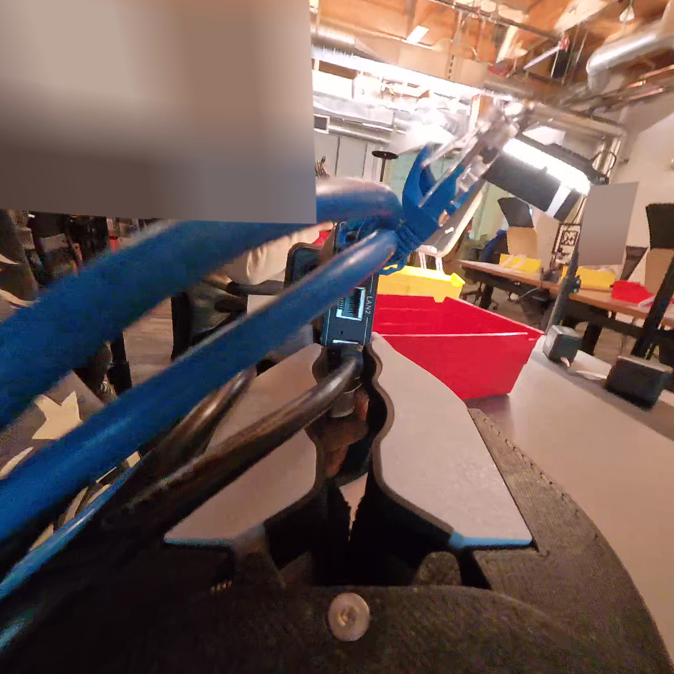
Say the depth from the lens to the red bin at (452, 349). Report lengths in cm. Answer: 43 cm
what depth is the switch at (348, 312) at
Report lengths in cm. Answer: 13 cm
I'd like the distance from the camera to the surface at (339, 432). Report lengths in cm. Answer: 20 cm
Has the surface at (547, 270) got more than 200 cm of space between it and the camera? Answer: Yes
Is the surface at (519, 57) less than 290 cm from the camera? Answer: No
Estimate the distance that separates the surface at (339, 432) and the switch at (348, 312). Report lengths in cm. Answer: 9 cm
